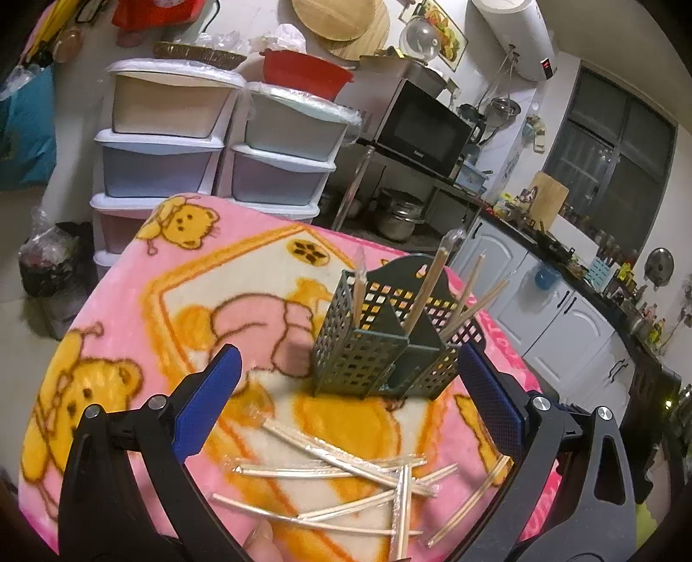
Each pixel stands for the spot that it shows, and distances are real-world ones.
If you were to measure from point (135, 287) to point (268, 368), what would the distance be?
0.210m

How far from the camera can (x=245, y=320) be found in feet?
1.050

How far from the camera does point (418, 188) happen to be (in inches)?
66.73

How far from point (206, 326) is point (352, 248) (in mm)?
401

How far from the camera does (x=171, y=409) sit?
2.45 inches

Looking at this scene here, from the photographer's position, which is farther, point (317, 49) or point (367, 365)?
point (317, 49)

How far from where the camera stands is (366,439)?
243 mm

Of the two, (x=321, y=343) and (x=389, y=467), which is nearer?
(x=389, y=467)

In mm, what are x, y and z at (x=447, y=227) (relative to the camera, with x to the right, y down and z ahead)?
(732, -348, 1798)

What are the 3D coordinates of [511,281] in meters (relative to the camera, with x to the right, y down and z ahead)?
(1.082, 0.036, 1.494)

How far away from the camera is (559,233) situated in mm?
1600

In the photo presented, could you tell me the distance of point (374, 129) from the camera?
78.7 cm

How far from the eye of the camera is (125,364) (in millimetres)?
192

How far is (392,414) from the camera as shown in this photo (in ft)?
0.927

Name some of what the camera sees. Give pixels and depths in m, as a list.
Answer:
- dark green perforated caddy (389, 346): 0.244 m
- microwave (420, 129): 0.816 m
- bench stand stacked plastic drawers (216, 142): 0.539 m
- pink bear-print blanket (130, 311): 0.242 m

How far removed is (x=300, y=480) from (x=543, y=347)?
1.798 m

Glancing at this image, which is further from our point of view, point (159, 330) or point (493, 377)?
point (159, 330)

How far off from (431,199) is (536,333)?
120.5cm
